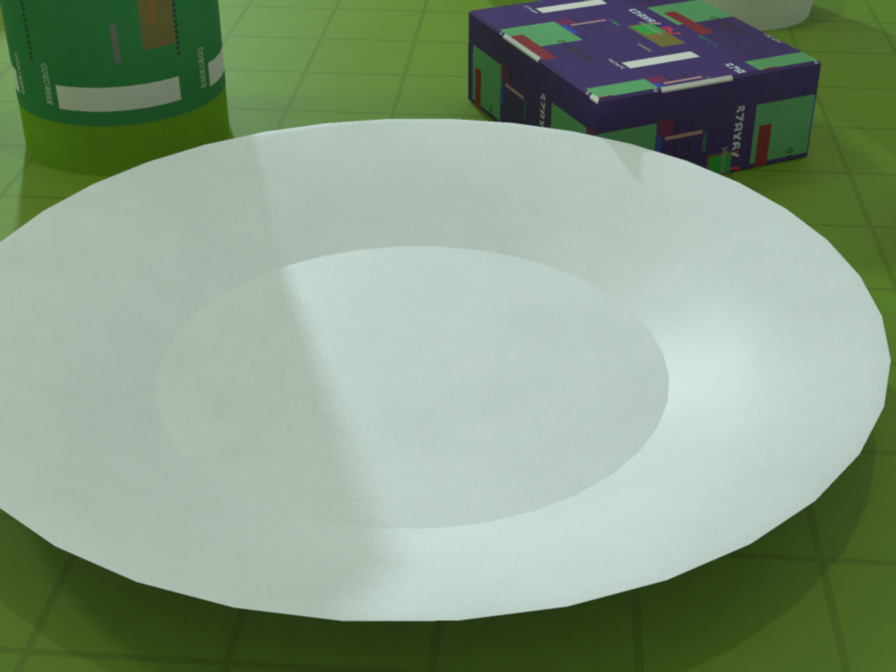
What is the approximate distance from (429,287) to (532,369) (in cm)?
4.2

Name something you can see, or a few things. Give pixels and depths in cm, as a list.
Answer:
- plate [423, 369]: 28.5 cm

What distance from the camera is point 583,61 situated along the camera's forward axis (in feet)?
1.22

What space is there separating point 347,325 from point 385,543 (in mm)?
80

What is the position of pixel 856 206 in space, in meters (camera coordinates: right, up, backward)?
(0.110, 0.035, -0.360)

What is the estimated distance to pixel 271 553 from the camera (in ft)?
0.73

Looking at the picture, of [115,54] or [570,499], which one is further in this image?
[115,54]

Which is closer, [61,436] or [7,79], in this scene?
[61,436]

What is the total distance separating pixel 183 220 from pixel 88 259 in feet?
0.09

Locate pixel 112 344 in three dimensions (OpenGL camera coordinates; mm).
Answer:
(-71, -2, -285)

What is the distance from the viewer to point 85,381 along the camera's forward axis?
10.66 inches

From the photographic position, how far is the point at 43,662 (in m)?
0.22

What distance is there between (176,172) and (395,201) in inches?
2.17

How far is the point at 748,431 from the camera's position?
251 millimetres

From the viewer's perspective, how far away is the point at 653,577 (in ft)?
0.67

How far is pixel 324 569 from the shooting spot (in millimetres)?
216

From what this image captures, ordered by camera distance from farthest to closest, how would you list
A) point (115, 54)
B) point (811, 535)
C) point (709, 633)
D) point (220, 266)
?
point (115, 54)
point (220, 266)
point (811, 535)
point (709, 633)

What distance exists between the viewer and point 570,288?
1.031ft
